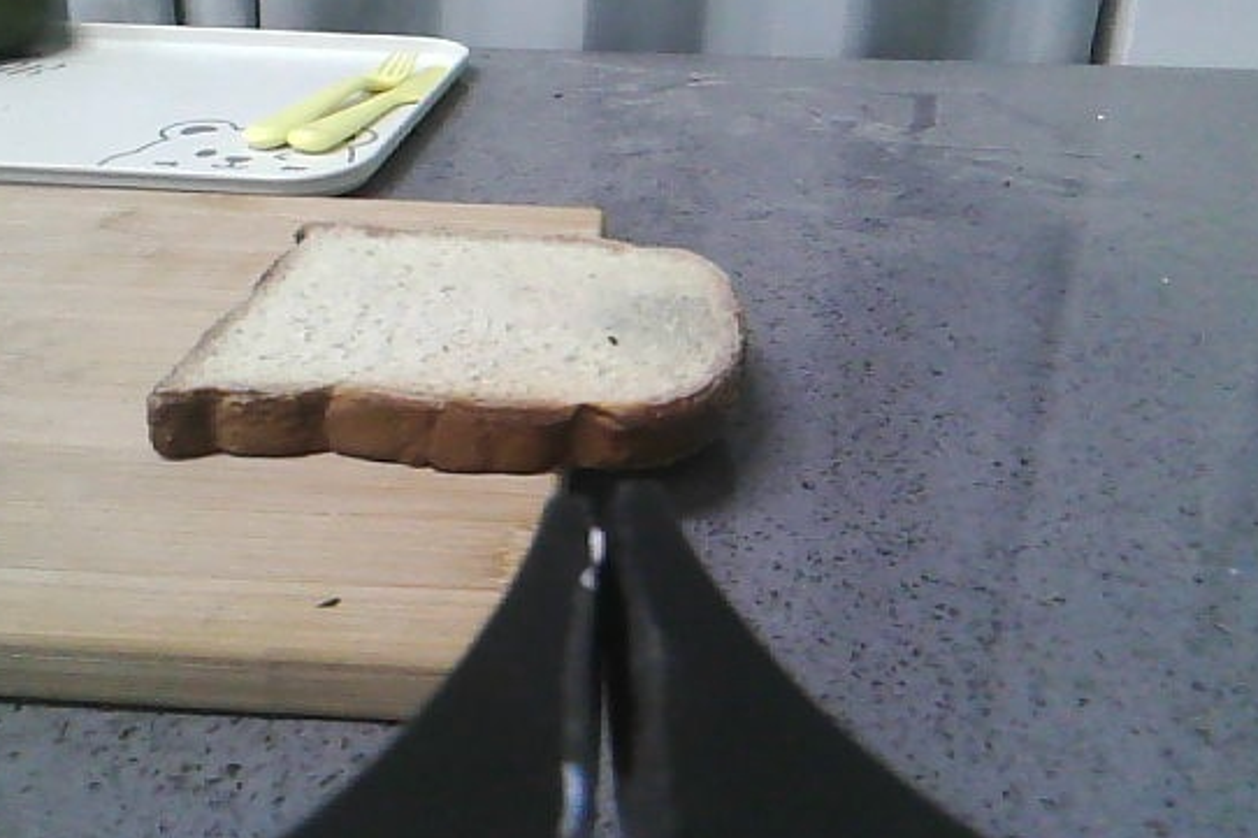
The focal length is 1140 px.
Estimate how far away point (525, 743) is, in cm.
7.1
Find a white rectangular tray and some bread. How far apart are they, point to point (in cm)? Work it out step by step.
White rectangular tray: at (133, 105), depth ≈ 59.8 cm
Bread: at (444, 349), depth ≈ 29.1 cm
Offset across the image ≈ 22.7 cm
Depth offset = 59.8 - 29.1 = 30.7 cm
Straight-line distance = √(offset across the image² + depth offset²) = √(22.7² + 30.7²) = 38.2 cm
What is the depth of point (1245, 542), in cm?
27.6
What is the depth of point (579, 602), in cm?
8.9
